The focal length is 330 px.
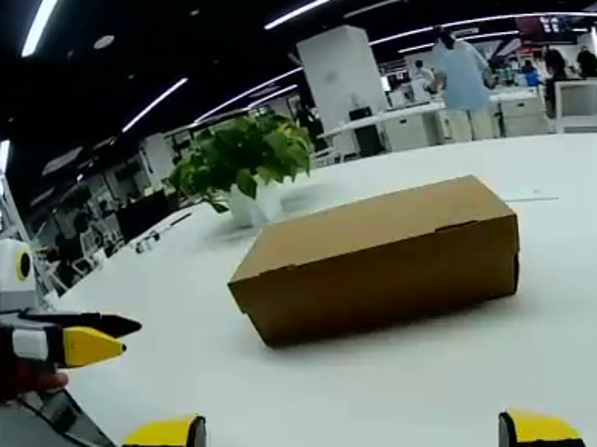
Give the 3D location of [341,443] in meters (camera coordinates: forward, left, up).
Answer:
(0.201, -0.027, -0.163)

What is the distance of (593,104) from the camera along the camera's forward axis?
1570 mm

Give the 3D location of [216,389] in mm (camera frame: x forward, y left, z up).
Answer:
(314, 95, -175)

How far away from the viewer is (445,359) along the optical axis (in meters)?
0.24

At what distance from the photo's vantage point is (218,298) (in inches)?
20.87

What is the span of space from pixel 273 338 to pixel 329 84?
19.096ft

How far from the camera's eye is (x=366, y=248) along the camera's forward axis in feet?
0.94

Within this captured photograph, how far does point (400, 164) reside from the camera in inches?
37.31

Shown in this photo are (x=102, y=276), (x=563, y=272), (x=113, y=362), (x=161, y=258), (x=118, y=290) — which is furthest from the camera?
(x=102, y=276)

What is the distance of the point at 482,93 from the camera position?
2.22 m

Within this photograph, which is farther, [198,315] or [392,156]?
[392,156]

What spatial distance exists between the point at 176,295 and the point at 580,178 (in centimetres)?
84.7

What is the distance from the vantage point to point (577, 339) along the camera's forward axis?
0.601 ft

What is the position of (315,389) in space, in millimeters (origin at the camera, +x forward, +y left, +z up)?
(265, -12, -148)

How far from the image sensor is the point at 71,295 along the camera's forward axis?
118.2cm

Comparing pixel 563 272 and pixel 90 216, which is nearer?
pixel 563 272

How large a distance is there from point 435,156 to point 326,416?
33.84 inches

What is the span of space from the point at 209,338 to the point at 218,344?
0.03 metres

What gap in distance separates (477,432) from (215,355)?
0.31 metres

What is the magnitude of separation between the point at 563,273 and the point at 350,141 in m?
4.79

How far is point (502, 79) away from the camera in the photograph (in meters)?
4.54

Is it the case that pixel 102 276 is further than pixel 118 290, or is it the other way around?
pixel 102 276

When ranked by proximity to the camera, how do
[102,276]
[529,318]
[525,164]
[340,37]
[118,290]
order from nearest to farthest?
[529,318] < [525,164] < [118,290] < [102,276] < [340,37]
